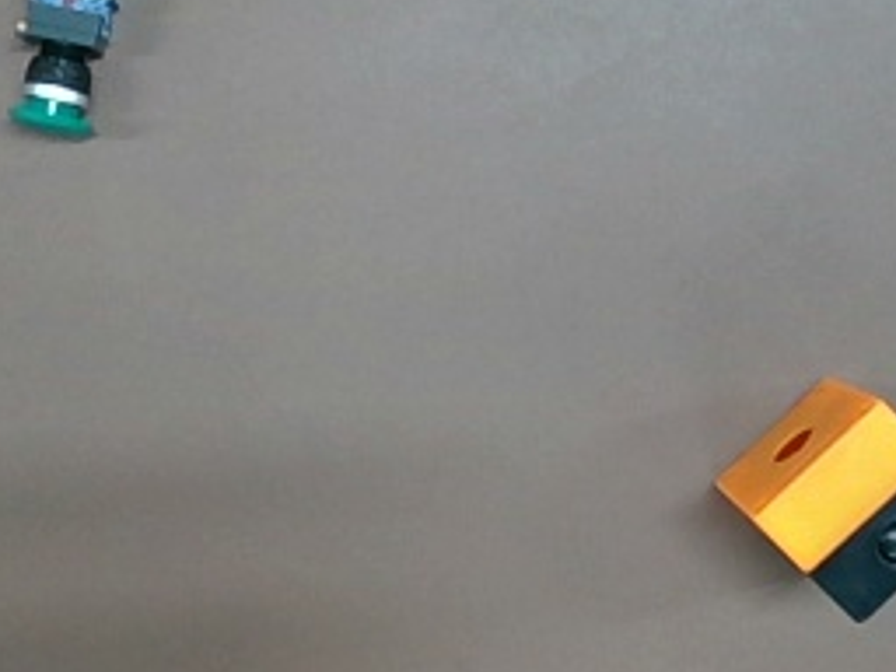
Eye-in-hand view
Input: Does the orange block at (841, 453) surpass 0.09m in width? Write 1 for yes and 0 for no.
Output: 0
